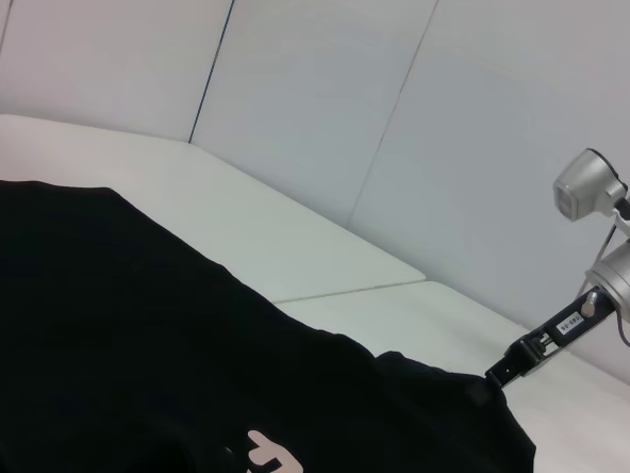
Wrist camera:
lens-to-surface at column 289, row 192 distance: 117.3 centimetres
Euclidean distance the surface at column 176, row 240 to the surface at column 236, row 178: 41.9 centimetres
dist the surface at column 627, row 97 to the surface at column 289, row 192: 55.5 centimetres
the surface at column 627, row 97 depth estimate: 89.0 centimetres
